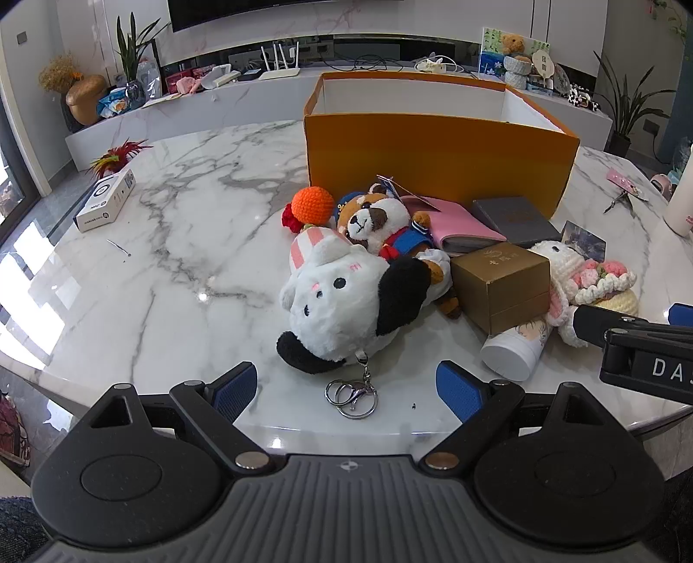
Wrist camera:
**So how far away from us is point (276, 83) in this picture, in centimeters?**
Roughly 130.0 cm.

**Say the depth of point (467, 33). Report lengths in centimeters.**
Estimated at 120.1 cm.

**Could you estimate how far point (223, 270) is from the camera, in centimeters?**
The depth is 30.5 cm.

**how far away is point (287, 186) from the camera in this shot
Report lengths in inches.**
Close to 15.8 in.

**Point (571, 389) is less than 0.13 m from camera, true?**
yes

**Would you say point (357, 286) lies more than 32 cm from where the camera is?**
no

